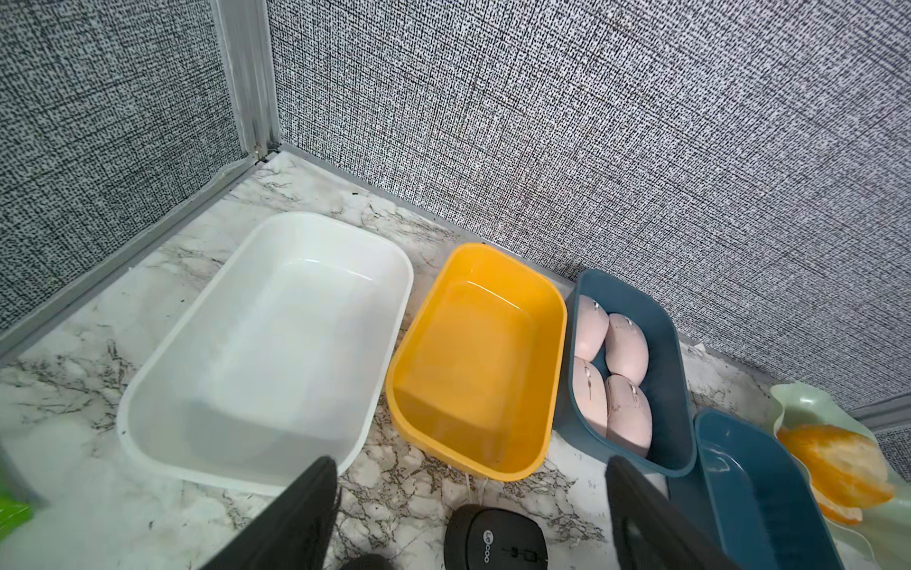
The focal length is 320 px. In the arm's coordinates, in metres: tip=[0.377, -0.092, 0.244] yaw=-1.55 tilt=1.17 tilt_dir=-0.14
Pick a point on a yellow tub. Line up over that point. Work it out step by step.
Yellow tub: pixel (472, 375)
Spot straight below the gripper: (367, 527)
Gap right in the picture ~ 0.094 m
Gap up in the picture ~ 0.138 m
Picture right, in the arm's axes = (cos(yaw), sin(yaw)) = (cos(-1.55), sin(-1.55)) = (0.021, -1.000)
Picture up, in the arm's axes = (-sin(yaw), cos(yaw)) = (1.000, 0.021)
Move = gap right * picture right + gap up * picture up = 0.094 * (0.021, -1.000) + 0.138 * (1.000, 0.021) = (0.140, -0.091) m
Goal = tip + move = (0.377, -0.092) + (0.140, -0.091) = (0.517, -0.183) m
Distance to move = sqrt(0.140**2 + (-0.091)**2) = 0.167 m
Already lined up (within 0.02 m)? 0.167 >= 0.02, so no
